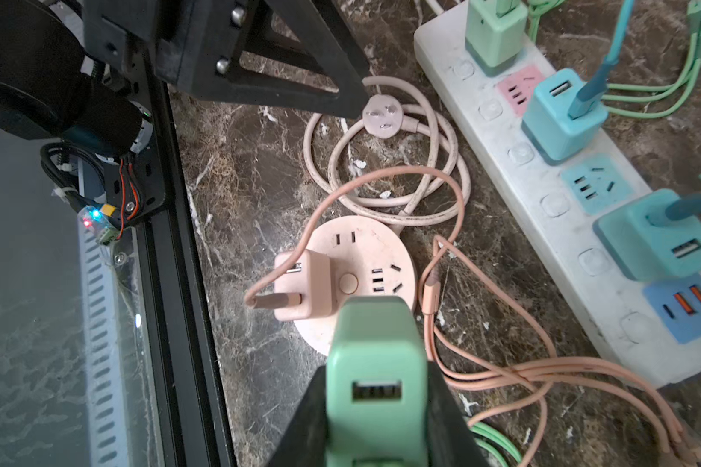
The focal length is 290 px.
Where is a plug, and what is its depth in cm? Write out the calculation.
Pixel: (561, 134)
Edge pixels: (538, 84), (585, 146)
Size in pixels = √((585 − 538)² + (146 − 84)²) = 78 px
True size ≈ 4.7 cm
Distance = focal length × true size / size in pixels = 290 × 4.7 / 78 = 17.5 cm
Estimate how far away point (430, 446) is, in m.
0.073
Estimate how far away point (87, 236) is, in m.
0.310
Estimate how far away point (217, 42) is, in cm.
11.6
